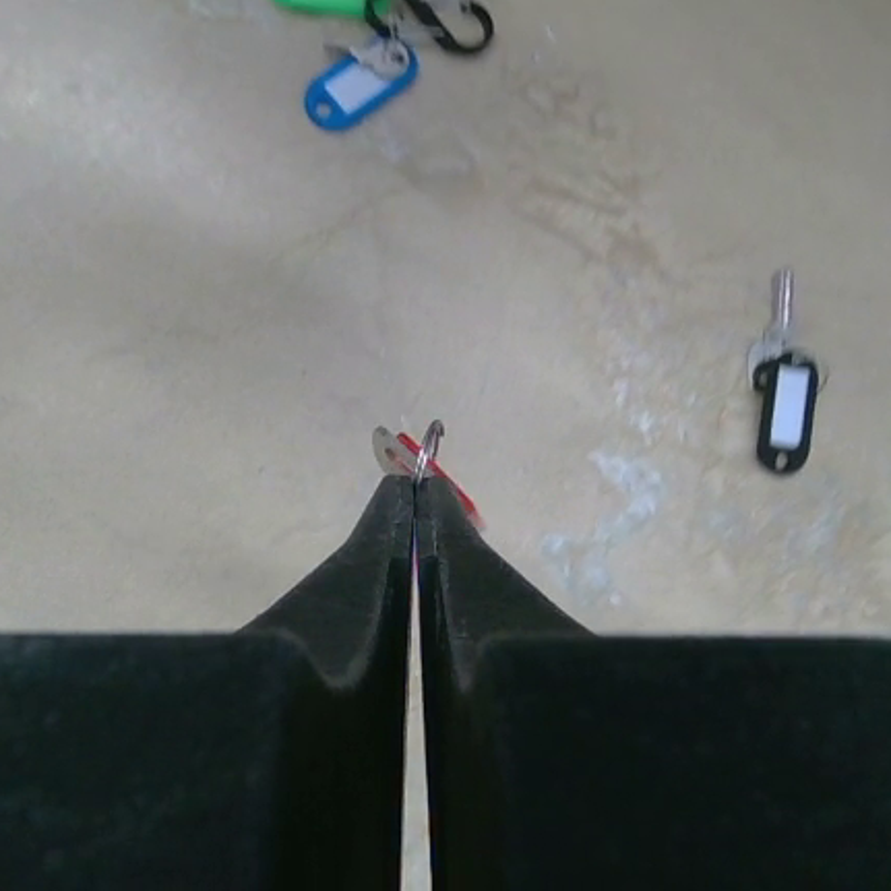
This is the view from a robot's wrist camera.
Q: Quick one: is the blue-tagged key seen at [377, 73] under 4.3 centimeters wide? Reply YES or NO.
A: YES
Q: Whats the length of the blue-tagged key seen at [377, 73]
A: 4.7 centimeters
